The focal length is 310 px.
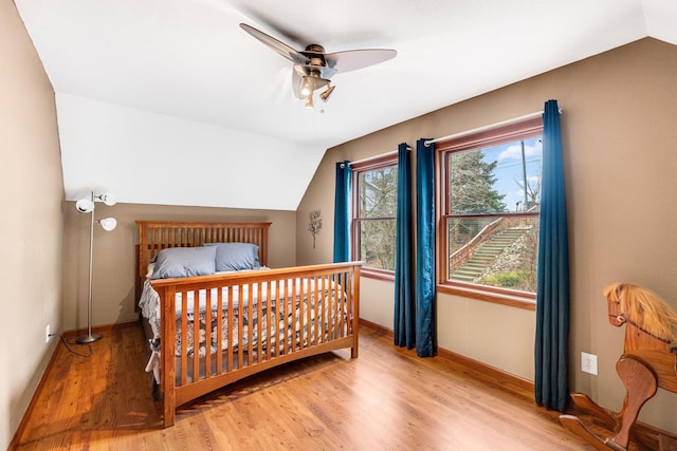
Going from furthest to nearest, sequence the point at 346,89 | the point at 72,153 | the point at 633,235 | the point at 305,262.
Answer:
1. the point at 305,262
2. the point at 72,153
3. the point at 346,89
4. the point at 633,235

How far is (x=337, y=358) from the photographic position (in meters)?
3.04

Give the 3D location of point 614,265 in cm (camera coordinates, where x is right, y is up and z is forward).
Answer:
(178, -26, 202)

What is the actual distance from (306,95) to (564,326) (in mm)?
2337

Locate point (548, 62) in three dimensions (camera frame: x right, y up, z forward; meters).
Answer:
(1.48, 1.15, 2.20)

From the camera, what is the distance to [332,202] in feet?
14.6

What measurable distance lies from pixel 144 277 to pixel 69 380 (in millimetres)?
1435

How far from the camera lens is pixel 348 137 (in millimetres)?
4035

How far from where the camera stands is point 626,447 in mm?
1643

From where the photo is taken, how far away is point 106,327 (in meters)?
3.73

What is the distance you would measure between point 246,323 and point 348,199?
216 centimetres

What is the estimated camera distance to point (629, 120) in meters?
1.97

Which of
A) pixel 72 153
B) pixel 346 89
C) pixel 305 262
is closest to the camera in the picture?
pixel 346 89

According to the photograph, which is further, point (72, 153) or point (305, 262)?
point (305, 262)

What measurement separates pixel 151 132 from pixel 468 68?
10.1 feet

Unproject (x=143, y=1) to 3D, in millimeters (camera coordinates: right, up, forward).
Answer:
(-990, 1137, 1584)

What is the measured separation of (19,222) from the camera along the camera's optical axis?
1.85 meters

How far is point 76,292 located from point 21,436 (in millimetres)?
2101

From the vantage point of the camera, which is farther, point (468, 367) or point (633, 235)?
point (468, 367)

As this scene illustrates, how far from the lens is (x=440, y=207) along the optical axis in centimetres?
315

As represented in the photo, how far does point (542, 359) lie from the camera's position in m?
2.24

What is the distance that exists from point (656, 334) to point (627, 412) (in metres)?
0.45
